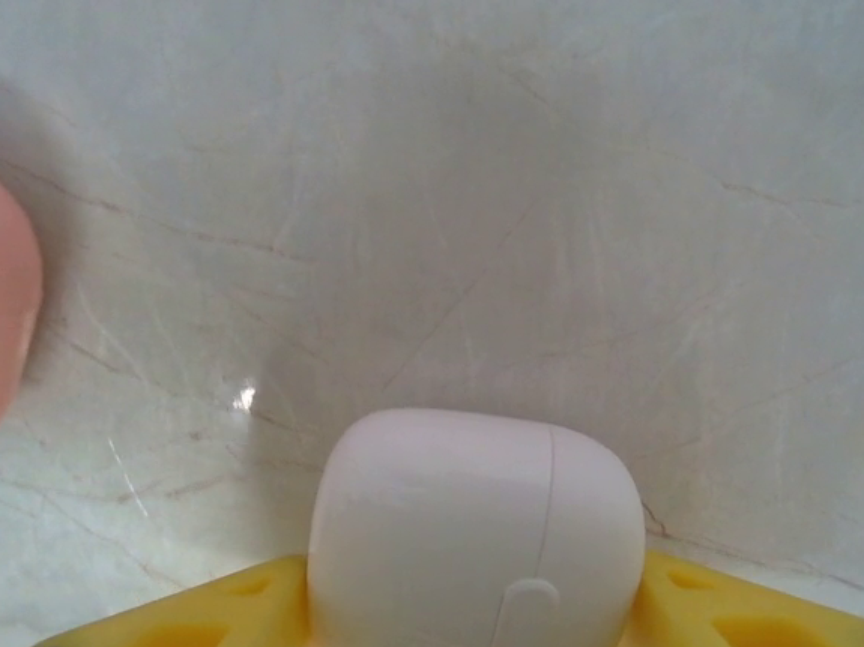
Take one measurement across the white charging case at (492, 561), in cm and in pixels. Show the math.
Physical span ≈ 4.2 cm
Edge pixels: (312, 529), (635, 588)
Span in the image = √((635 - 312)² + (588 - 529)²) = 328 px
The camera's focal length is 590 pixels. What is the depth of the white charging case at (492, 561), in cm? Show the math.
Distance = focal length · physical span / span in the image = 590 · 4.2 / 328 = 7.6 cm
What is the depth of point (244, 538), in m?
0.10
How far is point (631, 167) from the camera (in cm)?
7.6
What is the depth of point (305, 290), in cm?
8.3
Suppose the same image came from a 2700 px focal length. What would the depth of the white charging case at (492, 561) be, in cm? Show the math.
Distance = focal length · physical span / span in the image = 2700 · 4.2 / 328 = 34.6 cm
